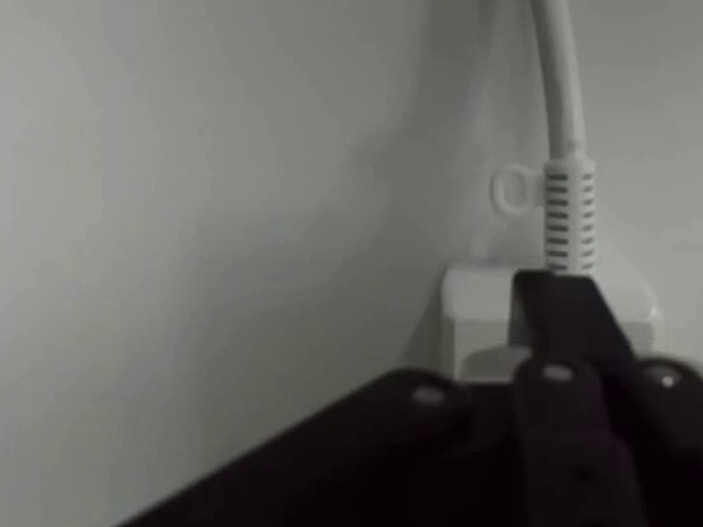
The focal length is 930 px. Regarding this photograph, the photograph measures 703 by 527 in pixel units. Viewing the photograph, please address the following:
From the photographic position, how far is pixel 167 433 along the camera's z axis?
26.5cm

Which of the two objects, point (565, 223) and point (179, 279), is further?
point (179, 279)

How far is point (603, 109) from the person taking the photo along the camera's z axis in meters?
0.229

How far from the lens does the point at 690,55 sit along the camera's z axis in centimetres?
22.4

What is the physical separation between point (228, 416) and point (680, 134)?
0.142m

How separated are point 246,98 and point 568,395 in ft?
0.469

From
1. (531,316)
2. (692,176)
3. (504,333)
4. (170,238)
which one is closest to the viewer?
(531,316)

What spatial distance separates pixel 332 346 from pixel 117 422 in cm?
6.6

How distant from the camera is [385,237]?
0.244 m

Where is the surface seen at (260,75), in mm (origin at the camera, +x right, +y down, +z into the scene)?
(-23, -48, 237)

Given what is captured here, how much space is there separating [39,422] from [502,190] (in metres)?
0.146

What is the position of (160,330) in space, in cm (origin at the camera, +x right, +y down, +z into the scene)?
(-5.2, 1.8, 25.8)

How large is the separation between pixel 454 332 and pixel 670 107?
0.080m

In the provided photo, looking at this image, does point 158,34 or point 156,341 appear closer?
point 158,34

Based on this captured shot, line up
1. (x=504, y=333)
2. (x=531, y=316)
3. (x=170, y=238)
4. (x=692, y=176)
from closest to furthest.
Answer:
(x=531, y=316), (x=504, y=333), (x=692, y=176), (x=170, y=238)

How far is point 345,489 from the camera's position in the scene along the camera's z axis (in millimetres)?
103

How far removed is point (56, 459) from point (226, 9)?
0.136m

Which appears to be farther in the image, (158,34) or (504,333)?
(158,34)

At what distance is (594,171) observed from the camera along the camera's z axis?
0.765 feet

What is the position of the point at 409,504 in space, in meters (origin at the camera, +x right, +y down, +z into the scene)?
(0.008, 0.032, 0.123)

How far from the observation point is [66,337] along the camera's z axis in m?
0.261

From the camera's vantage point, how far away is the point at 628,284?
0.719ft

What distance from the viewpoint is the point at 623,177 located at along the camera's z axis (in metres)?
0.233
